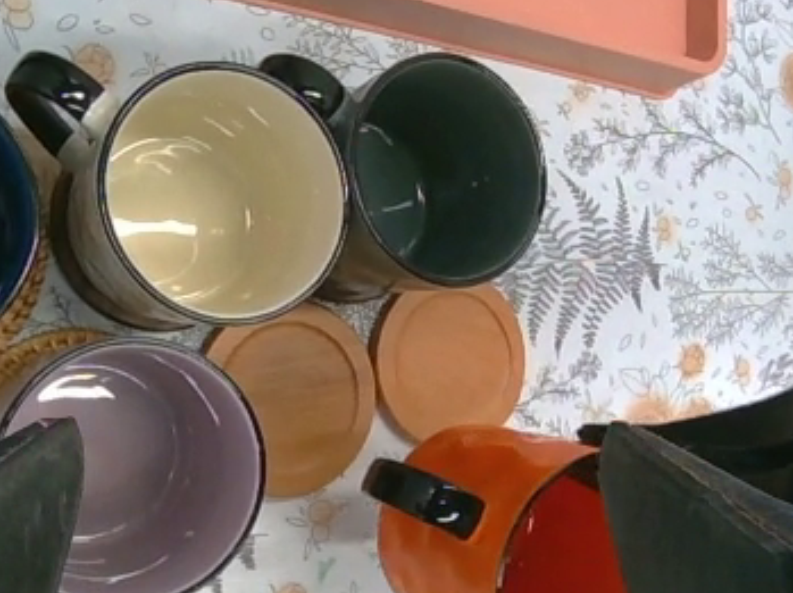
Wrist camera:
Answer false or true: the lilac cup near x=169, y=428 is to the right of the orange cup near x=496, y=548.
false
Knock the lilac cup near x=169, y=428 into the orange cup near x=496, y=548: which way does the orange cup near x=496, y=548 go on camera, right or left?
right
